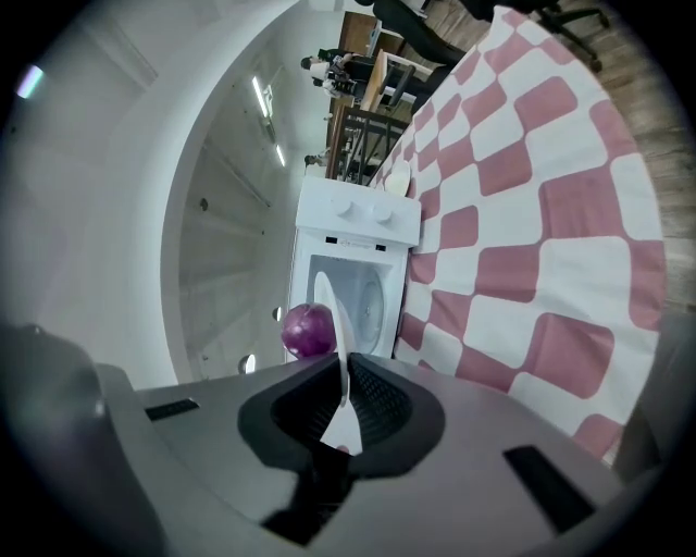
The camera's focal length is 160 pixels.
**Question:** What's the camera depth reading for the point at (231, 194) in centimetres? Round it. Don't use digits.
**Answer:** Two hundred eighty-six centimetres

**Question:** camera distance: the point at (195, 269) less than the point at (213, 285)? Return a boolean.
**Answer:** True

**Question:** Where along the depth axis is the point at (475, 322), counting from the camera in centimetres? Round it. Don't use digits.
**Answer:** Eighteen centimetres

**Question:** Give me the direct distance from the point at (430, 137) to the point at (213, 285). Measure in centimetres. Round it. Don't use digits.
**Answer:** Three hundred ninety-four centimetres

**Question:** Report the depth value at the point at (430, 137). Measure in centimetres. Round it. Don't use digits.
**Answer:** Twenty-nine centimetres

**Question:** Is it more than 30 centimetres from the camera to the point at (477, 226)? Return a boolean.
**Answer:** False

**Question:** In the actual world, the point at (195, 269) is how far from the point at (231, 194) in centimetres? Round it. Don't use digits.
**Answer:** One hundred seventy-five centimetres

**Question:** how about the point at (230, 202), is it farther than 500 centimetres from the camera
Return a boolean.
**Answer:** False

